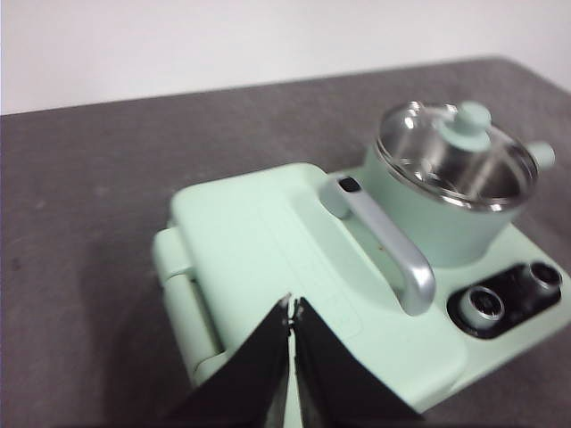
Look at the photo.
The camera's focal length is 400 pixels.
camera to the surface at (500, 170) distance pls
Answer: about 17.0 in
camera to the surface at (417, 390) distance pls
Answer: about 11.0 in
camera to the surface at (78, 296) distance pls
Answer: about 15.3 in
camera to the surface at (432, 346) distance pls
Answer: about 11.9 in
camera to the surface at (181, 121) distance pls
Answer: about 24.3 in
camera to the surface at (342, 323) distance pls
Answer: about 12.1 in
